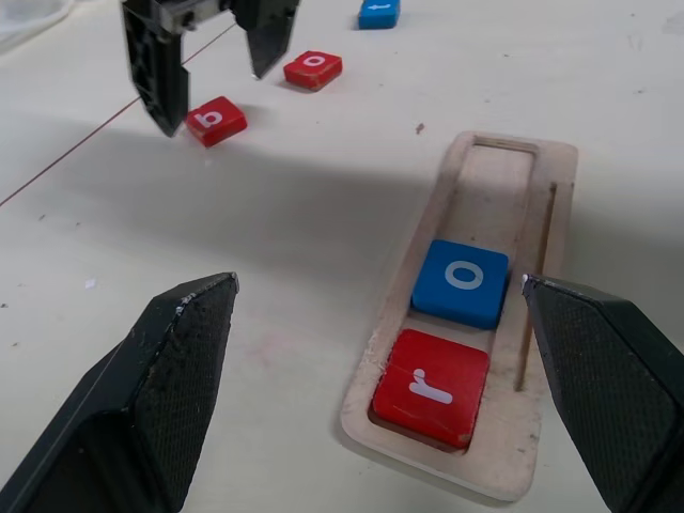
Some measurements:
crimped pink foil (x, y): not visible
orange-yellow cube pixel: no orange-yellow cube in view
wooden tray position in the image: (503, 182)
